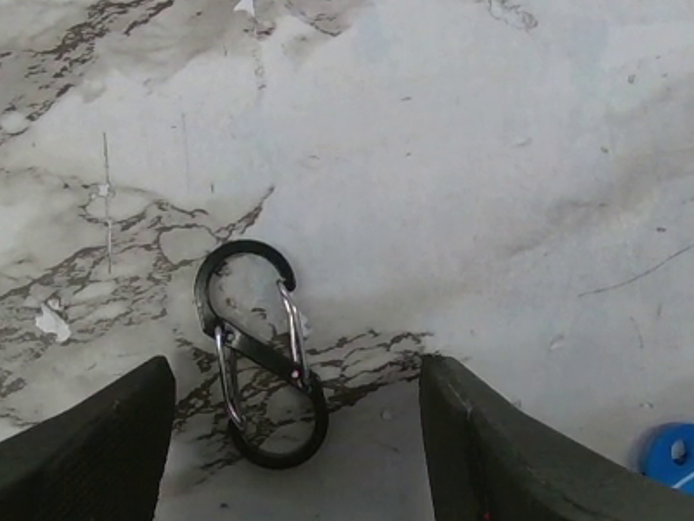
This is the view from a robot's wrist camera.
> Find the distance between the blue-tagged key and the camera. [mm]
~153 mm
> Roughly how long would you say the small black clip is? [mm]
~52 mm
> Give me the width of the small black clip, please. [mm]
~19 mm
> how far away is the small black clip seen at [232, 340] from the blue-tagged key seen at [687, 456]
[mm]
~106 mm
